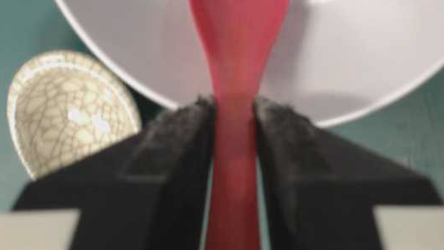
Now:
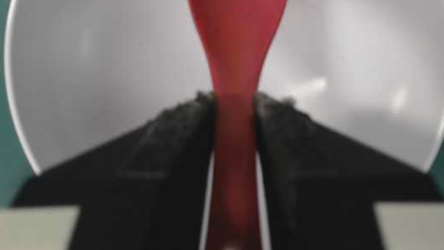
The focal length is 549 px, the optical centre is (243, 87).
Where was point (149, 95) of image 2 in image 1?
out of view
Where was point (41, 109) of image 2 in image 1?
out of view
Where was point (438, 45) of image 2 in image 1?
out of view
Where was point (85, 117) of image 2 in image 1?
out of view
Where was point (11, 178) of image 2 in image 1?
[33, 8]
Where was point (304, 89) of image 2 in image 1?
out of view
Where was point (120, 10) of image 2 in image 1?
out of view
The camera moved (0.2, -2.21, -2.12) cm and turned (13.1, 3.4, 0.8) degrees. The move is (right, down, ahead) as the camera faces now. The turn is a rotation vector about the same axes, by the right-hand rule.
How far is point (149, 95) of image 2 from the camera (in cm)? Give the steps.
Same point in image 1: out of view, so can't triangulate
Estimated depth ≈ 23.8 cm
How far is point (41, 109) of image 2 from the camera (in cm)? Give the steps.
Same point in image 1: out of view, so can't triangulate
Estimated depth ≈ 20.2 cm
